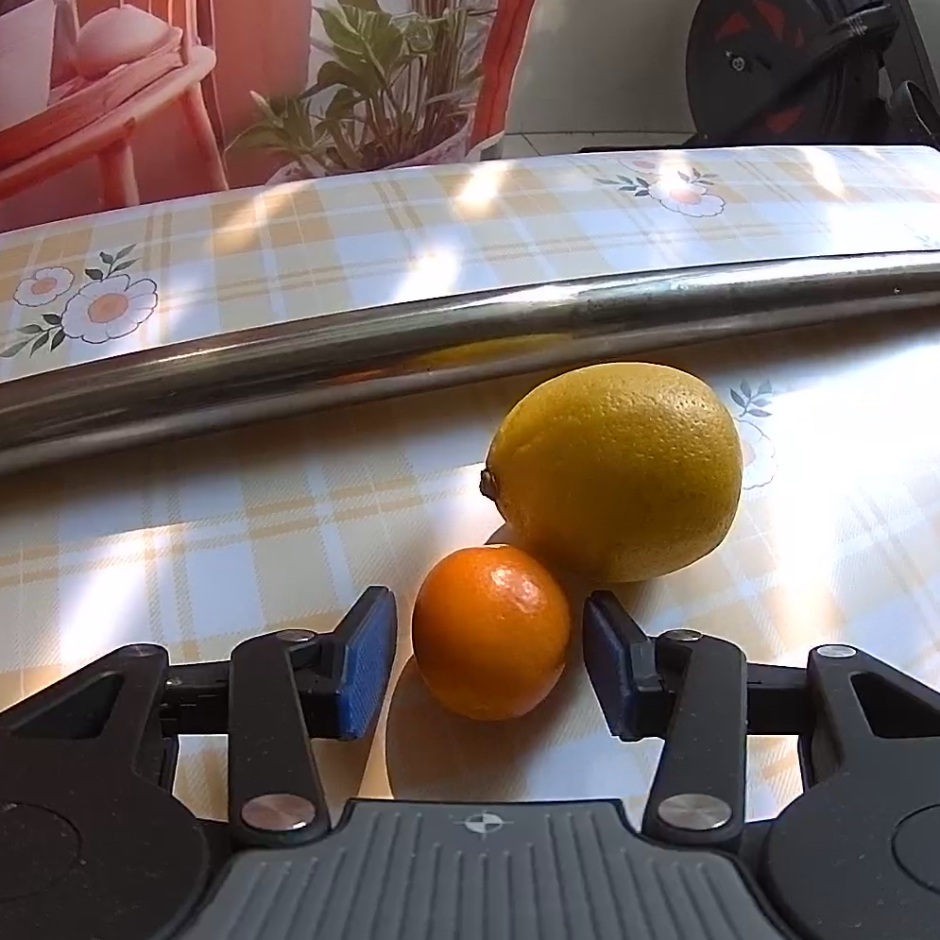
When the exercise bike and the yellow fruit at (611, 469) are compared by distance to the camera, the closer is the yellow fruit.
From the image, the width of the orange at (490, 626) is estimated at 0.034 metres.
From the lens, the orange at (490, 626) is about 0.143 metres away.
